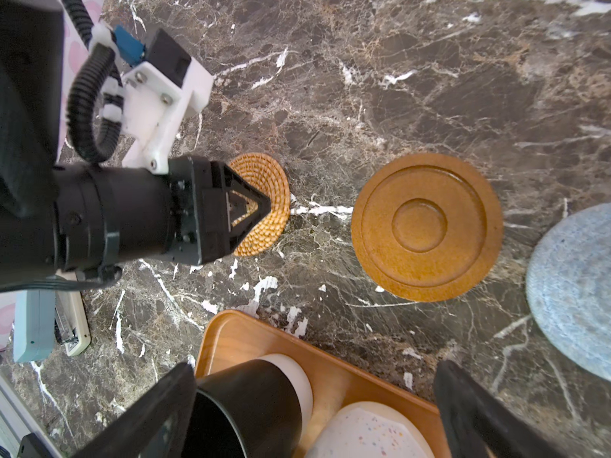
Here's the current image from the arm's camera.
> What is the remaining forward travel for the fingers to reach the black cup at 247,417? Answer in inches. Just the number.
1.0
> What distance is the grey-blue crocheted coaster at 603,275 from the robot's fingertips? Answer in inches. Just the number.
7.6
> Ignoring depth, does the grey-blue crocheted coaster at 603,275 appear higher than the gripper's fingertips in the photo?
yes
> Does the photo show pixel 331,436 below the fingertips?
yes
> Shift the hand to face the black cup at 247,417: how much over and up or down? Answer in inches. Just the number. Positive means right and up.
(-1.5, -2.8)
